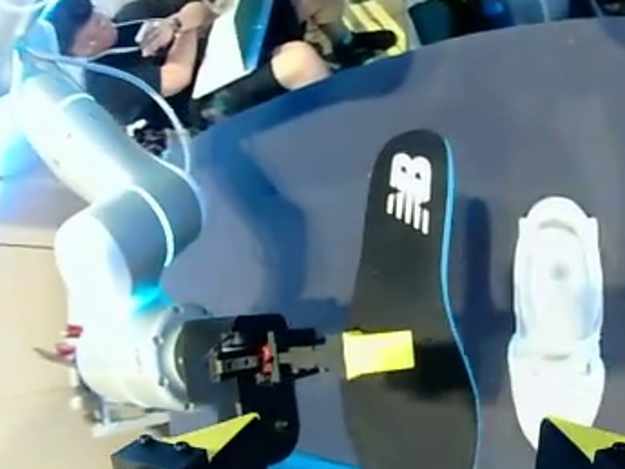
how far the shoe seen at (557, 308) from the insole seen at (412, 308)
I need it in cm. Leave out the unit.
18.7
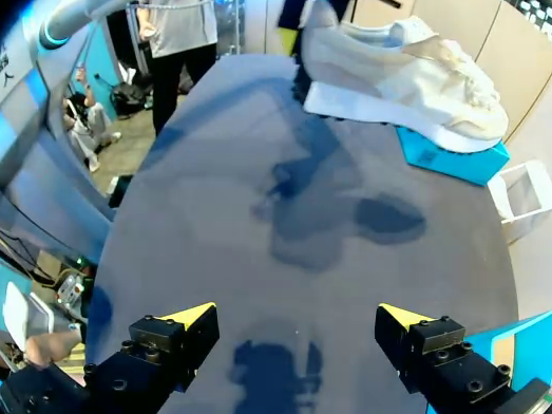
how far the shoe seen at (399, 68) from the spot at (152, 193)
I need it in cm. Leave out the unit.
46.7
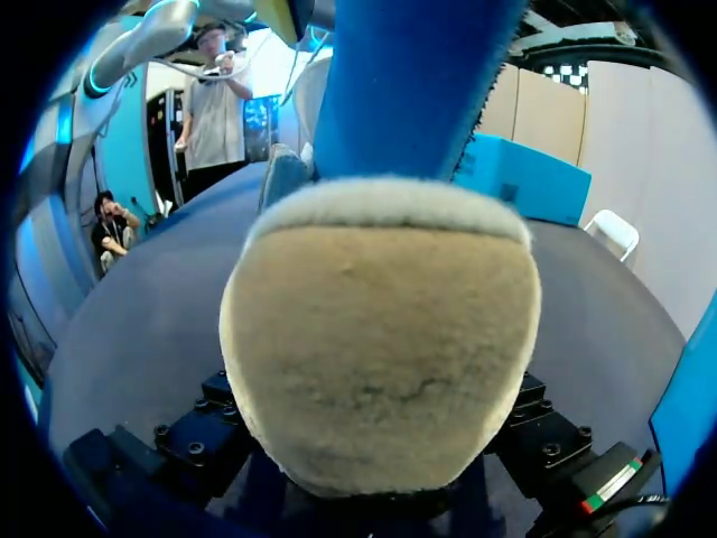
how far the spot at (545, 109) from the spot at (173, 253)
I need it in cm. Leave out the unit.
294.3
